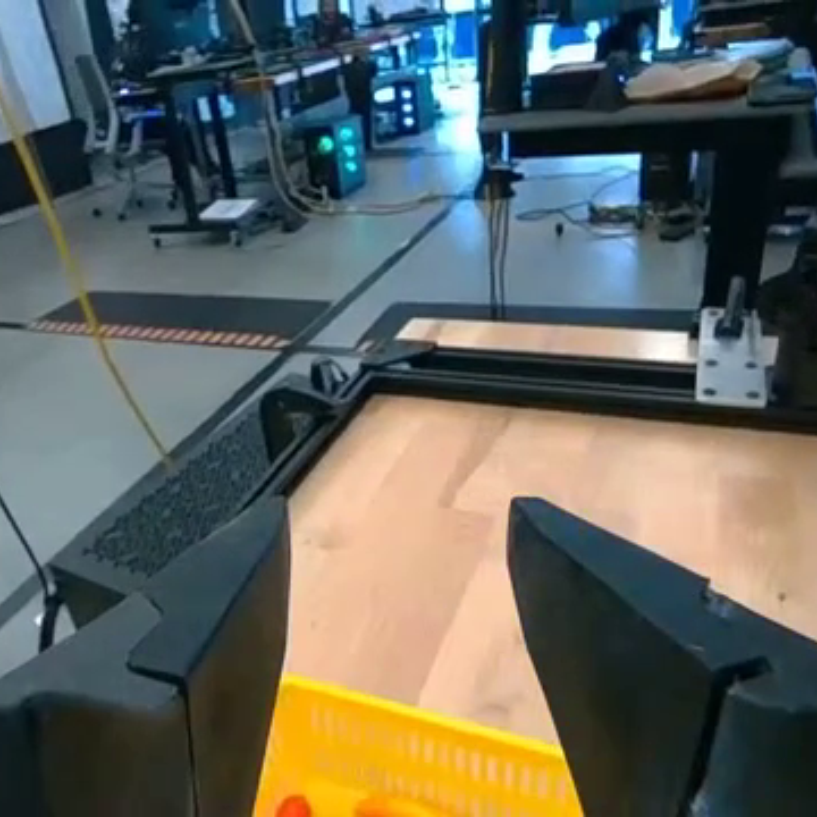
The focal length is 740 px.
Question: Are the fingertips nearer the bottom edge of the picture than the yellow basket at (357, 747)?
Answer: no

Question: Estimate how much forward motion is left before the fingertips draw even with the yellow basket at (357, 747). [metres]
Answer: approximately 0.168 m

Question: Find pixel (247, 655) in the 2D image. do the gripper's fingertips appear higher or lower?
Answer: higher

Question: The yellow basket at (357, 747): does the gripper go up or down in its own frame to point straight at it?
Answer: down

